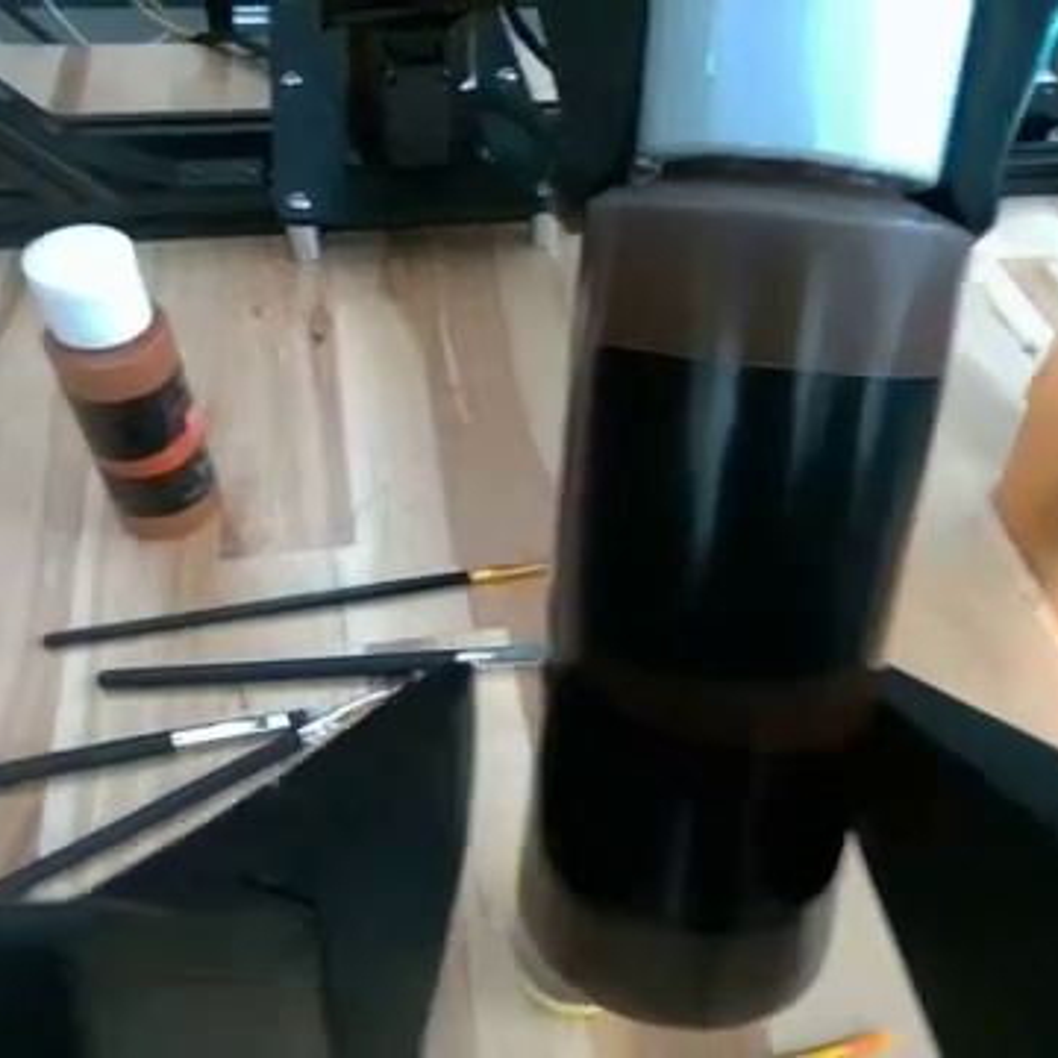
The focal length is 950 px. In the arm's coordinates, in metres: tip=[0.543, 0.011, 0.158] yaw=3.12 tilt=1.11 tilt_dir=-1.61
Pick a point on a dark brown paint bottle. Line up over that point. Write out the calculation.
Dark brown paint bottle: pixel (753, 530)
Where the gripper would land: (672, 689)
Error right in the picture ≈ 0.002 m
Error up in the picture ≈ -0.008 m, ignoring height (the point only appears above the landing spot because of the viewpoint)
Picture right, in the arm's axes = (cos(yaw), sin(yaw)) = (cos(3.12), sin(3.12)) = (-1.000, 0.022)
Picture up, in the arm's axes = (-sin(yaw), cos(yaw)) = (-0.022, -1.000)
Move = error right × picture right + error up × picture up = 0.002 × (-1.000, 0.022) + (-0.008) × (-0.022, -1.000) = (-0.002, 0.008) m
Target = tip + move = (0.543, 0.011) + (-0.002, 0.008) = (0.541, 0.019) m
Length of the move = √((-0.002)² + 0.008²) = 0.008 m
Lined up already (within 0.02 m)? 0.008 < 0.02, so yes
